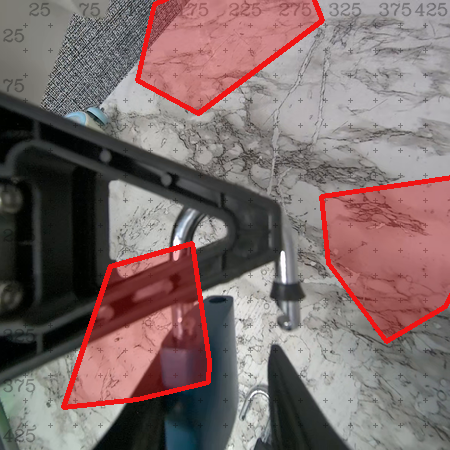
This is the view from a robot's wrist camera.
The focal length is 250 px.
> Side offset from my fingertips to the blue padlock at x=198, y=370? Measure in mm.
7 millimetres to the left
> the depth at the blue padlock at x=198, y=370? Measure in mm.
76 millimetres
